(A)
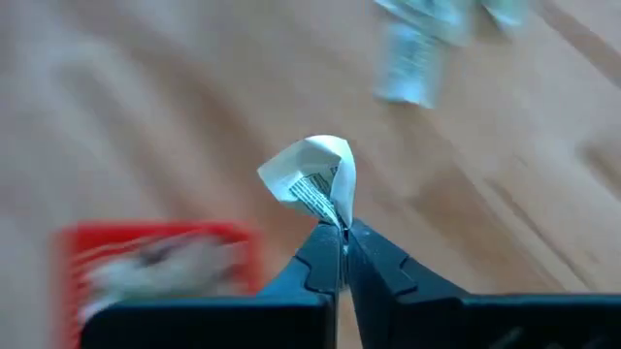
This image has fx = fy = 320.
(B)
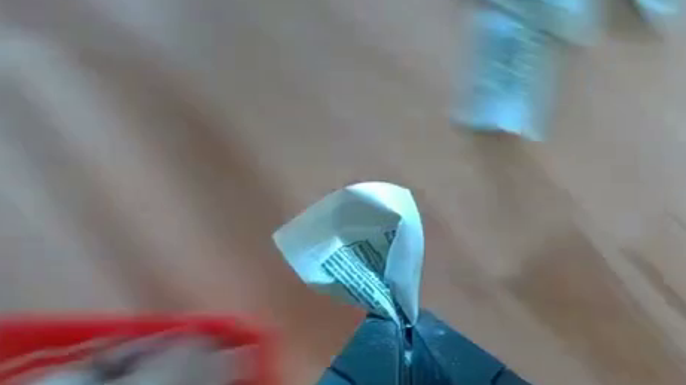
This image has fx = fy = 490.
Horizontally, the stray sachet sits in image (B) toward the right.
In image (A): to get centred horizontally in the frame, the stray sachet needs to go left.
